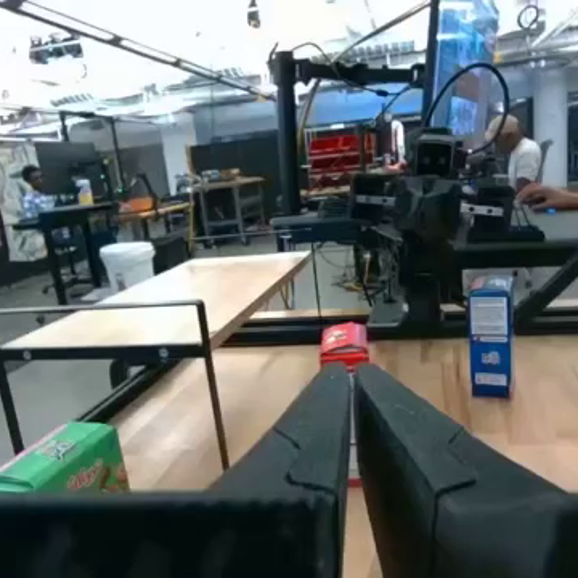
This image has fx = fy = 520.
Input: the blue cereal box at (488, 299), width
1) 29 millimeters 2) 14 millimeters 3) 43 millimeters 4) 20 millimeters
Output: 3) 43 millimeters
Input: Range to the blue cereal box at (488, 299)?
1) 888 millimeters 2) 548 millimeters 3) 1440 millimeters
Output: 2) 548 millimeters
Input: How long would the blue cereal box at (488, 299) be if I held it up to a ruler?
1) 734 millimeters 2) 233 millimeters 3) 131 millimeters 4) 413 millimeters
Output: 3) 131 millimeters
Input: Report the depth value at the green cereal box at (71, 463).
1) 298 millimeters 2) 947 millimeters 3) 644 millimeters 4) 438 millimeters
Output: 1) 298 millimeters
